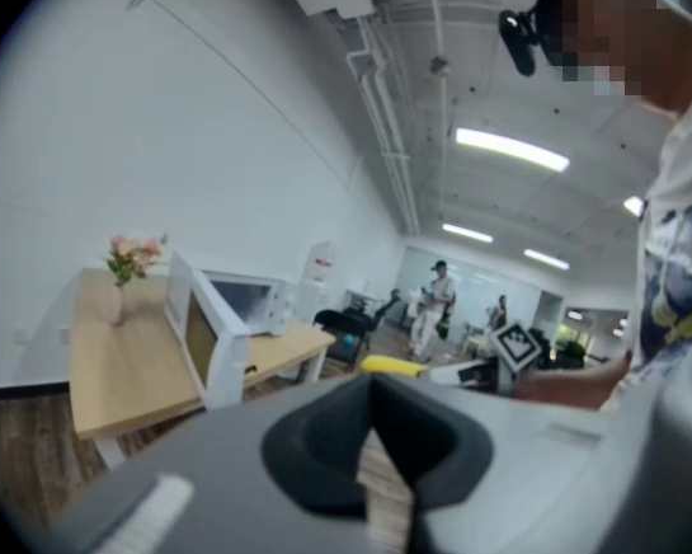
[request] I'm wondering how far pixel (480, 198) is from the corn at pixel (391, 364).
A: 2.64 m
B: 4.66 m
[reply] B
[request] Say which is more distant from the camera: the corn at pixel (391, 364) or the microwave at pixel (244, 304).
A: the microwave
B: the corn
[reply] A
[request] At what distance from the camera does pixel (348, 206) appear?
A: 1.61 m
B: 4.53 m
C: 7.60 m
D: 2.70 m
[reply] D
